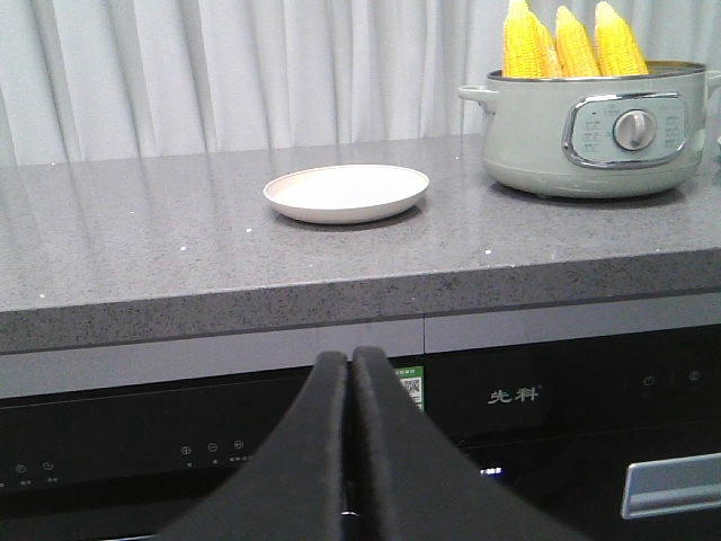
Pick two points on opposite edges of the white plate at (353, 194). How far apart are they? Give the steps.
Real span ≈ 18.8 cm
Edge pixels: (264, 194), (423, 194)
Span in the image = 423 − 264 = 159 px
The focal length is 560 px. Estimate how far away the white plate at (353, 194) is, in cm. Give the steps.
Depth = focal length × real span ÷ span in the image = 560 × 18.8 ÷ 159 = 66.2 cm
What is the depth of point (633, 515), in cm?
62.1
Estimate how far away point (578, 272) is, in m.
0.49
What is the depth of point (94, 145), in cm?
105.1
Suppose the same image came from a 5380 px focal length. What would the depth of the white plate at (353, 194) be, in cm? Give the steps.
Depth = focal length × real span ÷ span in the image = 5380 × 18.8 ÷ 159 = 636.1 cm
